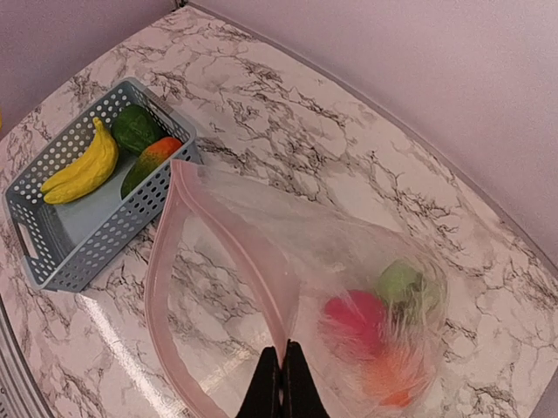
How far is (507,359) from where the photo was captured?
287 millimetres

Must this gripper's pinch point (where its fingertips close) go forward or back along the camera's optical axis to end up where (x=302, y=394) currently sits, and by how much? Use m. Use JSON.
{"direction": "back", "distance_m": 0.028}

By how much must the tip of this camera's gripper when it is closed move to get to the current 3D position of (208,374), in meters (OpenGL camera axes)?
(-0.078, -0.153, -0.229)

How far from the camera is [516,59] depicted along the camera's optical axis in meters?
0.239

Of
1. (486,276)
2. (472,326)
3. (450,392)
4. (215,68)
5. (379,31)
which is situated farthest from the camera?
(215,68)

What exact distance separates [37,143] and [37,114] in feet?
0.353

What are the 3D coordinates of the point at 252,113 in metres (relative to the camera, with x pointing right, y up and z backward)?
(-0.031, 0.151, -0.474)

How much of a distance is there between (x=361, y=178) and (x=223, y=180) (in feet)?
0.641

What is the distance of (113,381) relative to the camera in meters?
0.311

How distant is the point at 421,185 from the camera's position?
40.3 centimetres

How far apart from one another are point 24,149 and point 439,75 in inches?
31.22

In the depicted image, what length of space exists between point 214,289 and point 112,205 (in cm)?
20.7

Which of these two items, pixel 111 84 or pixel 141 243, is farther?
pixel 111 84

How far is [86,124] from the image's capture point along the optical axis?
0.417 meters

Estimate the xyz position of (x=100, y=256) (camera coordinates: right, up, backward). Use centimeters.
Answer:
(-22.7, -6.7, -35.2)

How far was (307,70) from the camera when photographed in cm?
51.4

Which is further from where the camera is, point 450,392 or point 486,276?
point 486,276

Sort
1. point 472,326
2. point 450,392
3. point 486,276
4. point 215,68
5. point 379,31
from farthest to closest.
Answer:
point 215,68
point 379,31
point 486,276
point 472,326
point 450,392

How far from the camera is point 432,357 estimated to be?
1.004ft

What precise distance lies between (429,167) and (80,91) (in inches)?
28.21

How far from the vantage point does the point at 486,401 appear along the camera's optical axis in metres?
0.269

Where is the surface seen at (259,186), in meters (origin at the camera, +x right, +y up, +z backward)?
(-0.017, 0.027, -0.417)

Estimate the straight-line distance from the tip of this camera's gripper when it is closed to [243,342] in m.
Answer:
0.266

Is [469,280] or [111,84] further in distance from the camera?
[111,84]

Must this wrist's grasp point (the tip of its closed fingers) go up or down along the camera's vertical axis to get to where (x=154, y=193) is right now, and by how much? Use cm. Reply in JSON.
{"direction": "up", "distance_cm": 6.8}

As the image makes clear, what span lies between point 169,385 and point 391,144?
45.9cm

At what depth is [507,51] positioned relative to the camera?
0.796 ft
